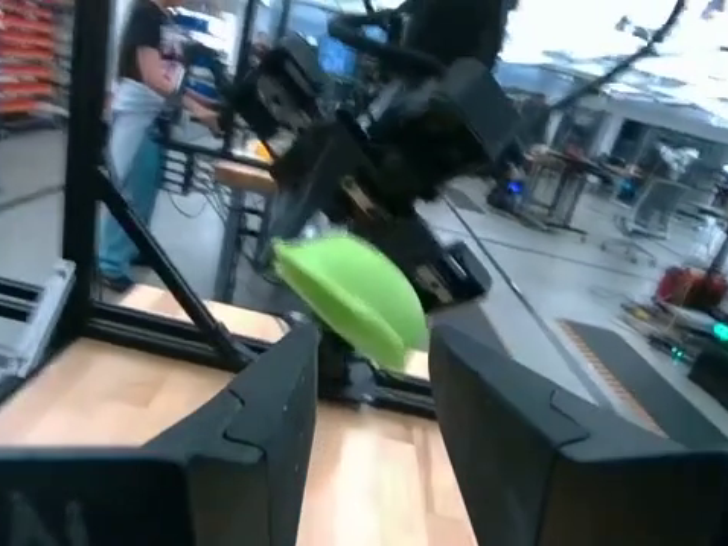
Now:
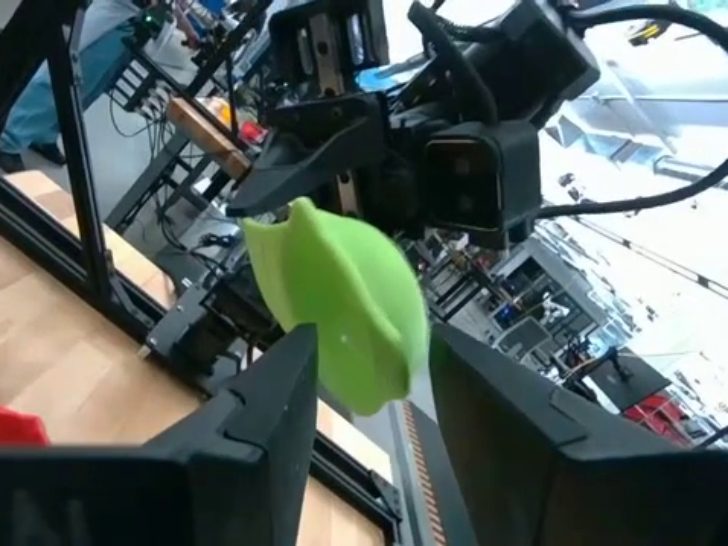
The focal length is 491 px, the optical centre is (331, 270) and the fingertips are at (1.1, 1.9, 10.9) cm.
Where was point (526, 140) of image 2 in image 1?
[473, 79]
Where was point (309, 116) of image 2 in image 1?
[293, 156]
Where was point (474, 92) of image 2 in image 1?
[414, 60]
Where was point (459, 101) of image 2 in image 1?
[410, 69]
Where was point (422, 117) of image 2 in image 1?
[386, 102]
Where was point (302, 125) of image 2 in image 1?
[292, 165]
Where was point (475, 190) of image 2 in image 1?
[455, 139]
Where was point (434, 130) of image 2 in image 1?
[400, 107]
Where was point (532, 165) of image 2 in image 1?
[492, 95]
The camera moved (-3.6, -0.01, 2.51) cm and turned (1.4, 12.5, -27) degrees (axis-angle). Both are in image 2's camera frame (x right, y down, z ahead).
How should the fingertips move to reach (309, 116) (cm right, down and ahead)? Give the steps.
In image 1: (293, 156)
Lens distortion: small
With the camera's turn undone = (293, 156) rotated by (-1.4, -12.5, 27) degrees = (242, 135)
Disparity in x = 242 − 309 = -67 px
Pixels from centre = 242 − 331 = -89 px
Depth = (focal length × move right − pixels from centre × move ahead) / disparity = (491 × (-3.6) − (-89) × 2.51) / (-67) = (-1767.6 − (-223.39)) / (-67) = -1544.21 / (-67) = 23.0 cm
Right of the camera = (x − centre x) × depth / focal length = (309 − 331) × 23.0 / 491 = -1.0 cm
Down from the camera = (y − centre y) × depth / focal length = (116 − 270) × 23.0 / 491 = -7.2 cm
From the fingertips = (right, down, depth) − fingertips = (-1.0, -7.2, 23.0) − (1.1, 1.9, 10.9) = (-2.1, -9.1, 12.1) cm
Between the fingers? no
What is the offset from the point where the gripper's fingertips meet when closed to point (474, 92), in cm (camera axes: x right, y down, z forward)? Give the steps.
In image 1: (414, 60)
Lens distortion: small
With the camera's turn undone = (414, 60) rotated by (-1.4, -12.5, 27) degrees = (389, 114)
Disparity in x = 389 − 474 = -85 px
Pixels from centre = 389 − 331 = 58 px
Depth = (focal length × move right − pixels from centre × move ahead) / disparity = (491 × (-3.6) − 58 × 2.51) / (-85) = (-1767.6 − 145.58) / (-85) = -1913.18 / (-85) = 22.5 cm
Right of the camera = (x − centre x) × depth / focal length = (474 − 331) × 22.5 / 491 = 6.6 cm
Down from the camera = (y − centre y) × depth / focal length = (92 − 270) × 22.5 / 491 = -8.2 cm
From the fingertips = (right, down, depth) − fingertips = (6.6, -8.2, 22.5) − (1.1, 1.9, 10.9) = (5.5, -10.1, 11.6) cm
Between the fingers? no
